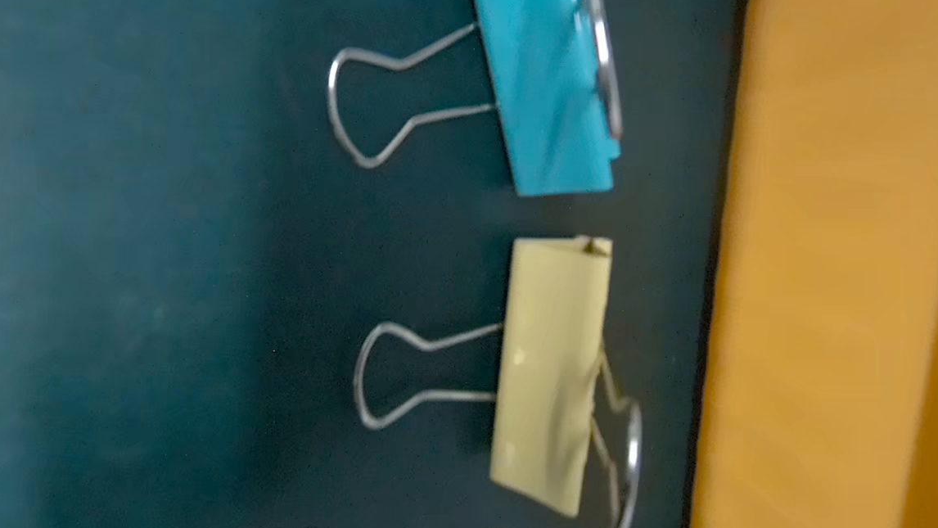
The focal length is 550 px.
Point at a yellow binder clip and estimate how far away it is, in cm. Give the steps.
Pixel: (553, 351)
Opposite edges: (492, 446), (586, 237)
Apparent size = √((586 − 492)² + (446 − 237)²) = 229 px
Physical size ≈ 4.8 cm
Depth = focal length × physical size ÷ apparent size = 550 × 4.8 ÷ 229 = 11.5 cm
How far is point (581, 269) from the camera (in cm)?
11.0
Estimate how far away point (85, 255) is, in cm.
8.7
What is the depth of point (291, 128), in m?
0.099
